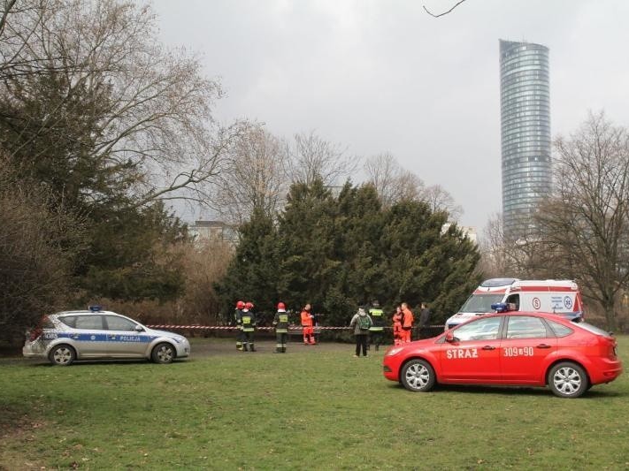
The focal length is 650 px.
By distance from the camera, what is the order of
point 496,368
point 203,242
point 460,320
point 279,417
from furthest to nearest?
point 203,242 → point 460,320 → point 496,368 → point 279,417

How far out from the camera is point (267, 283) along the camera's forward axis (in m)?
31.9

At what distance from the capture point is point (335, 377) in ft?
48.6

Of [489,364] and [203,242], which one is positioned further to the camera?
[203,242]

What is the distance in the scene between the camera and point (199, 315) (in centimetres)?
3723

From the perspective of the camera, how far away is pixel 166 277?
26.8 meters

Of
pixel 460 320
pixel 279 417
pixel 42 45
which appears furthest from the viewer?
pixel 460 320

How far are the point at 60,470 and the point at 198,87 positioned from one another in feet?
73.9

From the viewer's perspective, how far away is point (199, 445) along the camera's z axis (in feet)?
25.4

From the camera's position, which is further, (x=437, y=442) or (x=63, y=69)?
(x=63, y=69)

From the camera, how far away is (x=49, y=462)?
698 cm

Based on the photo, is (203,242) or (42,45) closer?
(42,45)

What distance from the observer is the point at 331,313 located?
31.8 meters

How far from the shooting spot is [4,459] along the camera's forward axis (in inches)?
279

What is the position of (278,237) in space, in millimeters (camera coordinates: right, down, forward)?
(-1820, 90, 32458)

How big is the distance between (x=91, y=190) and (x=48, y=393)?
13.2 metres

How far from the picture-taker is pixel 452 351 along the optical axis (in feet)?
39.0

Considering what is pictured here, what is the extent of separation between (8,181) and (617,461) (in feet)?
35.2

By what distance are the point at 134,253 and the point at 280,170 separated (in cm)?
2292

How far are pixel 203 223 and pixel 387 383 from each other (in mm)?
37739

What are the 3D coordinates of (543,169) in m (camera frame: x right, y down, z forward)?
(24.72, -7.16, 69.44)

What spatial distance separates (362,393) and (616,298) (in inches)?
1877

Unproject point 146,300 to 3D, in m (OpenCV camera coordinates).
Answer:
(-7.86, 3.06, 30.30)
